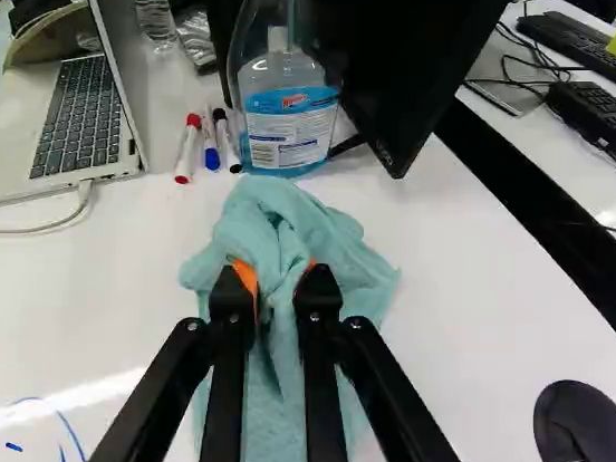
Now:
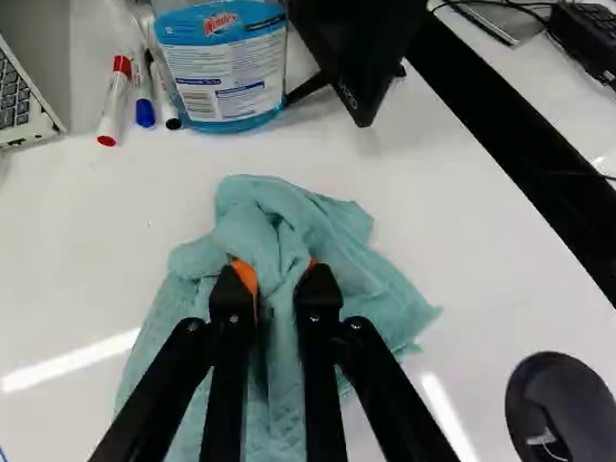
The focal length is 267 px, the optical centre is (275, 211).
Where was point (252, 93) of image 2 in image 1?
[306, 148]
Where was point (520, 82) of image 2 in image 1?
[525, 146]
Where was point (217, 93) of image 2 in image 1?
[279, 147]
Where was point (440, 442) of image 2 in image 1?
on the gripper
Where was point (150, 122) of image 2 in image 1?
[215, 166]
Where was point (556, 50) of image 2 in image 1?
[555, 120]
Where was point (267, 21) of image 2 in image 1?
[326, 99]
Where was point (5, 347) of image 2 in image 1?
[89, 349]
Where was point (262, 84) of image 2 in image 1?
[315, 141]
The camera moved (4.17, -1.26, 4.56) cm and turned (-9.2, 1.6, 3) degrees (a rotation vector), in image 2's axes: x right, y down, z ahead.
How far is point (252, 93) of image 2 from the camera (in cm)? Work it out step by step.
Match in image 1: (306, 148)
Lens distortion: small
Without the rotation = (306, 148) rotated by (9.2, -1.6, -3) degrees = (295, 99)
Parallax in x = 295 − 252 = 43 px
Pixels from centre = 295 − 275 = 20 px
Depth = (focal length × move right − pixels from centre × move ahead) / parallax = (267 × 4.17 − 20 × 4.56) / 43 = (1113.39 − 91.2) / 43 = 1022.19 / 43 = 23.8 cm
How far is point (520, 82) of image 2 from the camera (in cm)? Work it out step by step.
Match in image 1: (525, 146)
Lens distortion: small
Without the rotation = (525, 146) rotated by (9.2, -1.6, -3) degrees = (520, 87)
Parallax in y = 87 − 82 = 5 px, too small to triangulate
Depth by eye ≈ 30.5 cm
